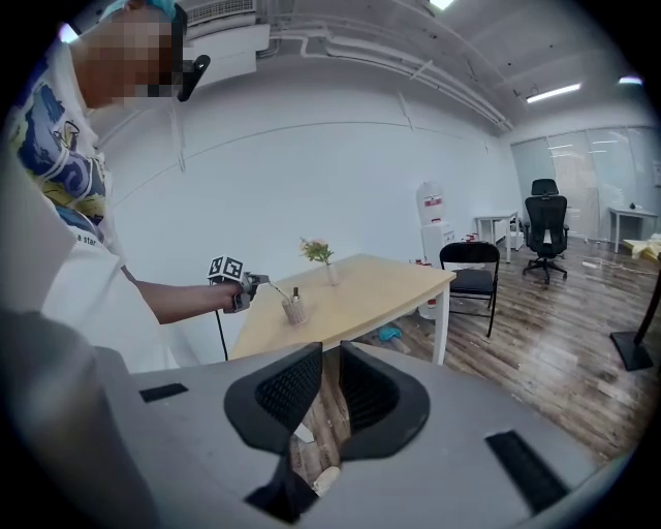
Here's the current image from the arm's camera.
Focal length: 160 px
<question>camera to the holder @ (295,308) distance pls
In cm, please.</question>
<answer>58.8 cm.</answer>
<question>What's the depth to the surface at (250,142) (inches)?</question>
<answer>44.1 in.</answer>
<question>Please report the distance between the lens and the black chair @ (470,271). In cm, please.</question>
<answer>117.3 cm.</answer>
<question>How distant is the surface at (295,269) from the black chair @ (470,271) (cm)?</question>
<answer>163.9 cm.</answer>
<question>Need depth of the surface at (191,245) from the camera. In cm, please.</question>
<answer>111.3 cm.</answer>
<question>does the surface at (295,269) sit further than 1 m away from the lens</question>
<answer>Yes.</answer>
